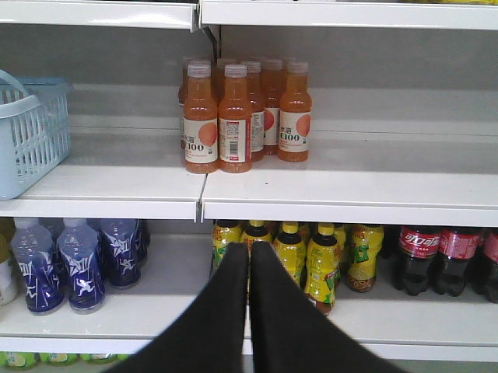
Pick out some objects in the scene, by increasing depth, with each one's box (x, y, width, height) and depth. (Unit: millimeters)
- light blue plastic basket: [0, 70, 72, 130]; 649 mm
- orange sauce bottle: [184, 64, 35, 109]; 692 mm
- orange sauce bottle: [219, 64, 33, 109]; 698 mm
- orange sauce bottle: [214, 58, 22, 45]; 729 mm
- orange sauce bottle: [241, 61, 24, 101]; 737 mm
- yellow bottle: [305, 223, 36, 91]; 749 mm
- dark blue bottle: [58, 218, 47, 95]; 752 mm
- yellow bottle: [274, 221, 32, 65]; 754 mm
- orange sauce bottle: [278, 62, 34, 100]; 760 mm
- yellow bottle: [240, 220, 32, 33]; 779 mm
- orange sauce bottle: [261, 59, 22, 96]; 784 mm
- yellow bottle: [334, 223, 15, 63]; 787 mm
- orange sauce bottle: [177, 57, 16, 92]; 798 mm
- yellow bottle: [212, 220, 30, 50]; 804 mm
- cola bottle: [430, 227, 50, 70]; 818 mm
- cola bottle: [393, 226, 47, 70]; 824 mm
- yellow bottle: [347, 224, 37, 68]; 824 mm
- cola bottle: [472, 228, 26, 75]; 855 mm

